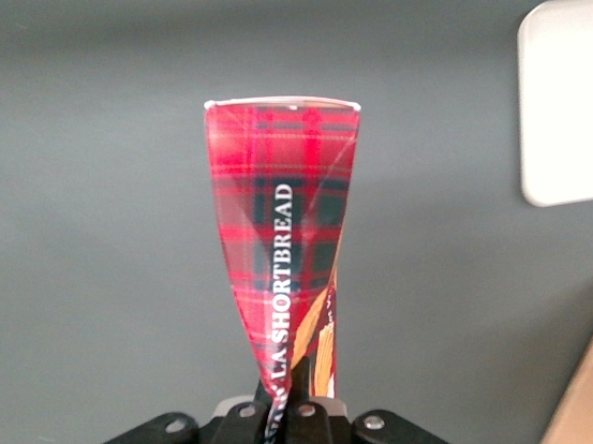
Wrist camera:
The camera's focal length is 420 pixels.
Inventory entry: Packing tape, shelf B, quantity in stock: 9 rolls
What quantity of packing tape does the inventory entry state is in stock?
The inventory entry states that 9 rolls of packing tape are in stock.
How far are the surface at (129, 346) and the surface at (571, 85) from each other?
About 28.7 inches.
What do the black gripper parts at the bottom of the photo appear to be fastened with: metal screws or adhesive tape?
Metal screws
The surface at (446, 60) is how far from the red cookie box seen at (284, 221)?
approx 20.9 inches
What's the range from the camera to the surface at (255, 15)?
I'd estimate 21.3 inches.
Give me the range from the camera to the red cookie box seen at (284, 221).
Looks like 4.3 inches.
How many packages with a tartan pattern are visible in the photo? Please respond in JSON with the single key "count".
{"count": 1}
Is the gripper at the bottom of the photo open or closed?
Closed on a package
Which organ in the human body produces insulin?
The pancreas
